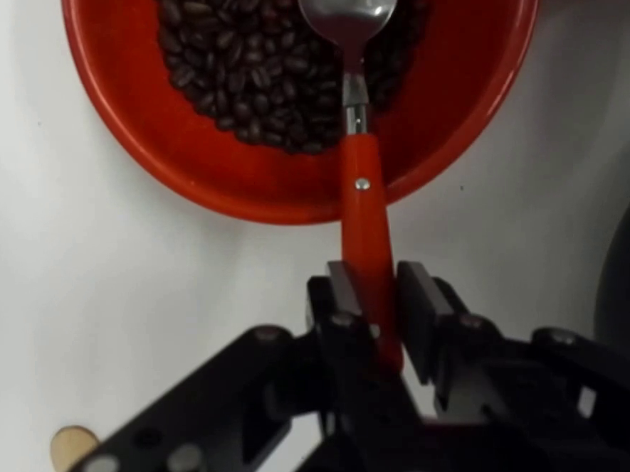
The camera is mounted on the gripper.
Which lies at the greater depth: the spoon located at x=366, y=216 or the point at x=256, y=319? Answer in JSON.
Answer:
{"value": "point at x=256, y=319"}
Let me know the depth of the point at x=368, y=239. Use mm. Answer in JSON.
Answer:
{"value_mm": 170}
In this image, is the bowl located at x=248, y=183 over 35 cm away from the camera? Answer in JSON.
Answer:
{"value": false}
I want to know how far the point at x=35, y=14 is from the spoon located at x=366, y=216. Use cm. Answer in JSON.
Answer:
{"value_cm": 18.0}
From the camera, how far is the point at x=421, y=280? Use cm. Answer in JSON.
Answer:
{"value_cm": 15.6}
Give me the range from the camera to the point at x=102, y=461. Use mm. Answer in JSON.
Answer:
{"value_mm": 83}
